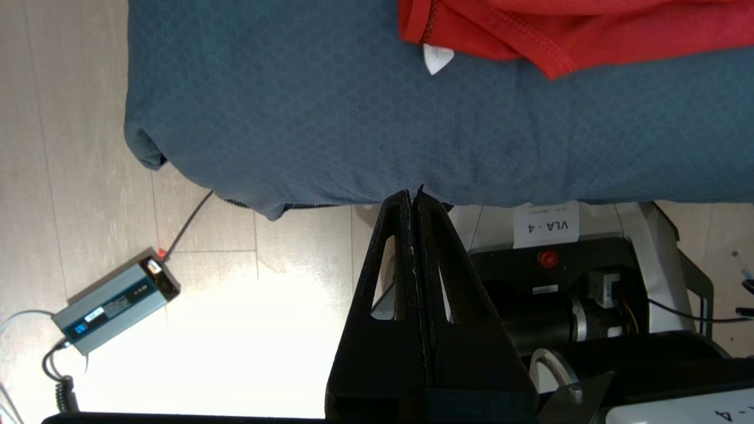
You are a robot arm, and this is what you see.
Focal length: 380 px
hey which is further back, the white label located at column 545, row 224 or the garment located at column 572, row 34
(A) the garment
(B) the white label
(B)
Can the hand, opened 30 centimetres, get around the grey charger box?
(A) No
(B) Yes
(B)
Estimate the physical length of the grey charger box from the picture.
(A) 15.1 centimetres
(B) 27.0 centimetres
(B)
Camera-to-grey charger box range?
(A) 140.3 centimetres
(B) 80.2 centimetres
(B)
